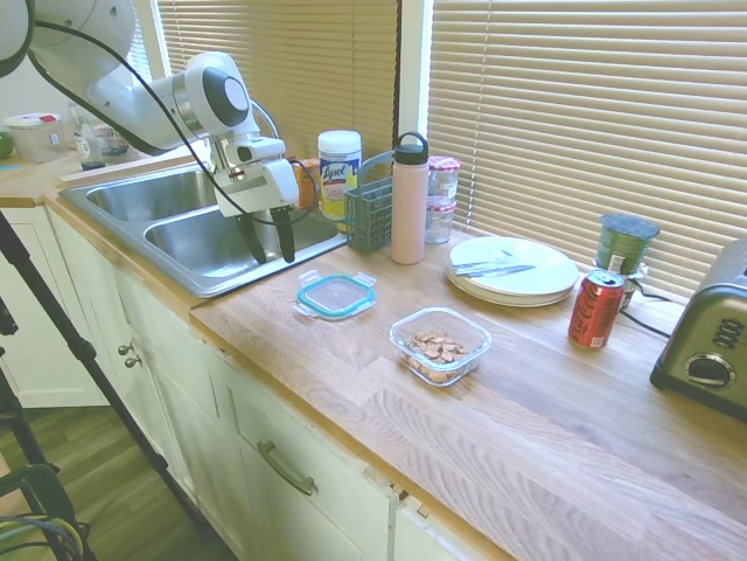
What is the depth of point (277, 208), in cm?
76.0
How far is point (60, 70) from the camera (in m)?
0.475
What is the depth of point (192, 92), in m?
0.629
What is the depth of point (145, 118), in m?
0.645
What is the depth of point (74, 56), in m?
0.440
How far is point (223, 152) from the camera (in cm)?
74.3
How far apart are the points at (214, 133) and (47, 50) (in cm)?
25.9
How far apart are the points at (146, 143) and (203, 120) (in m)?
0.098
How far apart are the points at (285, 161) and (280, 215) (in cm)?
8.9
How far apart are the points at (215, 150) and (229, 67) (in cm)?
13.0
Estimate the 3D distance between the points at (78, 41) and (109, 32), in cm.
2.9
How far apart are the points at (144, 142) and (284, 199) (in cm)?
21.5
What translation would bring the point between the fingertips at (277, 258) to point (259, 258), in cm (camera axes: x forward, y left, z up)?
1.9, 3.7, 0.1
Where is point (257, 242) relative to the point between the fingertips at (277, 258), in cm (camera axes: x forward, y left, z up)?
1.5, 4.0, 3.1
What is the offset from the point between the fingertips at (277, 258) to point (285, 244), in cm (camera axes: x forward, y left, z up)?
-5.0, -2.5, 2.2
